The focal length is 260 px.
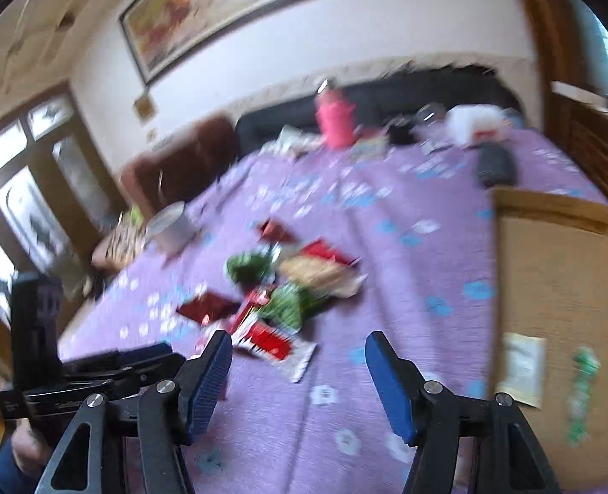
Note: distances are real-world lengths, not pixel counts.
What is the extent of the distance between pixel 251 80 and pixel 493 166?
186.3cm

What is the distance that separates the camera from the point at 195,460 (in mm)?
142

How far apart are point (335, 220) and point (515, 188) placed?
24.6 centimetres

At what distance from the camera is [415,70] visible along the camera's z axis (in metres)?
1.198

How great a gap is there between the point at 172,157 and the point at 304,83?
1.008 meters

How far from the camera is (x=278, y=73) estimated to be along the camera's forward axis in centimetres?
154.5

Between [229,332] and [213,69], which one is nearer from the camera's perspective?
[229,332]

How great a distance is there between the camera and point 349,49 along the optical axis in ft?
4.293

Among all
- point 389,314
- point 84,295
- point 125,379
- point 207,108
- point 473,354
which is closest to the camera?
point 125,379

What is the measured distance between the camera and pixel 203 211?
1.777 feet

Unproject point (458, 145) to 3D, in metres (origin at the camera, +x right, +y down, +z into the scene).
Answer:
(0.318, -0.215, 0.441)

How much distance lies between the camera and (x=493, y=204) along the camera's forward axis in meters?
0.253

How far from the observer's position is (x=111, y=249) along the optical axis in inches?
73.81

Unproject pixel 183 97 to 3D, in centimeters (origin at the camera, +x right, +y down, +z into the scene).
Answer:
(-102.6, -132.8, 182.0)

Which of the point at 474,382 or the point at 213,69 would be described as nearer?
the point at 474,382

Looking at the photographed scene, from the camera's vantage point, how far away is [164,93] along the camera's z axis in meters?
1.815

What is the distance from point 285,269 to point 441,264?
0.533 ft
